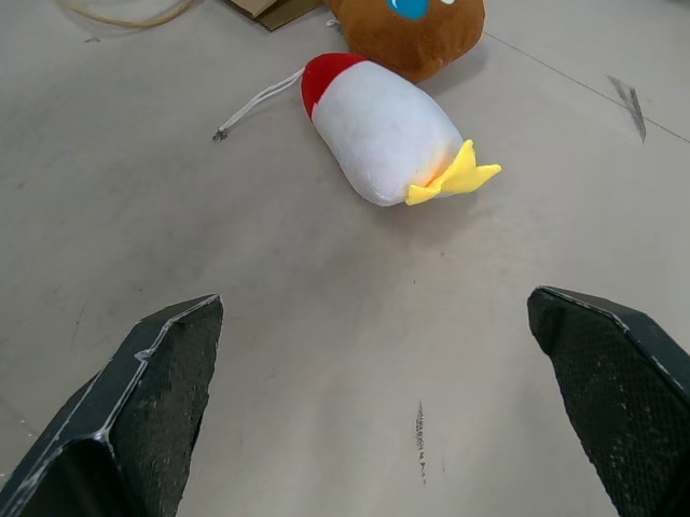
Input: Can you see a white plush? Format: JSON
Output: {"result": true}
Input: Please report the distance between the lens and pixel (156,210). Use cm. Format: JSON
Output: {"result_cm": 21.3}
